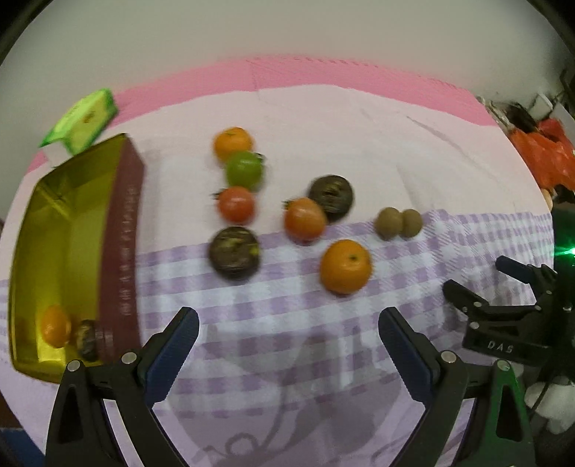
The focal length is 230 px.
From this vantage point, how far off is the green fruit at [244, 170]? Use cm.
18.2cm
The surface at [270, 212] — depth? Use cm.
19.8cm
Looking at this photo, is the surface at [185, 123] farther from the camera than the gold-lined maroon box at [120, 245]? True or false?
true
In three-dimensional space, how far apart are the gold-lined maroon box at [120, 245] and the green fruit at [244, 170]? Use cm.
12.0cm
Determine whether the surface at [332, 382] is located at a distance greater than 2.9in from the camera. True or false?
true
